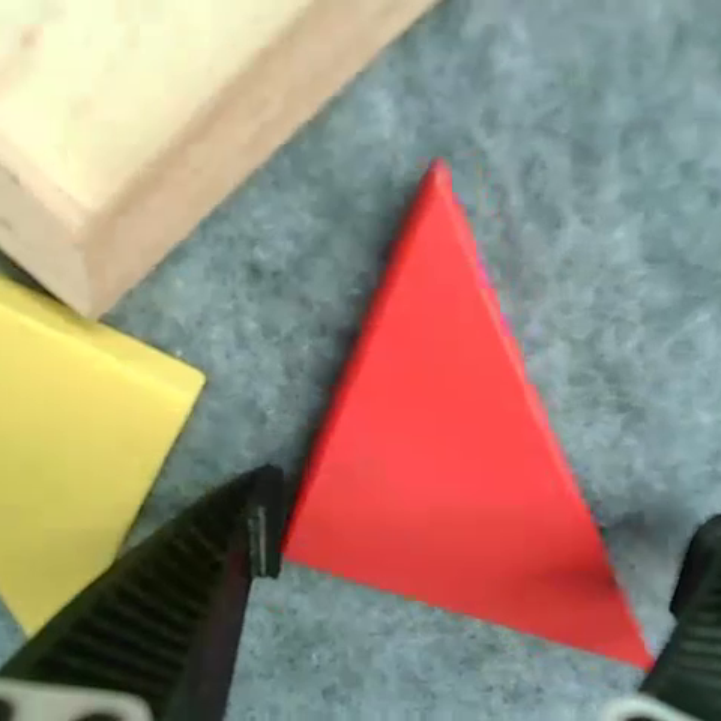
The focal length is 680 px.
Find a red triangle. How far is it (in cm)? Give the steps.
Pixel: (451, 452)
Opposite edges: (292, 518), (544, 413)
Span in the image = sqrt((544 - 292)**2 + (518 - 413)**2) = 273 px
Actual span ~ 4.3 cm
Depth = focal length * actual span / span in the image = 680 * 4.3 / 273 = 10.7 cm
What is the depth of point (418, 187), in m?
0.09
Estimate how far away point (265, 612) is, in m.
0.13
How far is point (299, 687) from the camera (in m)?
0.14
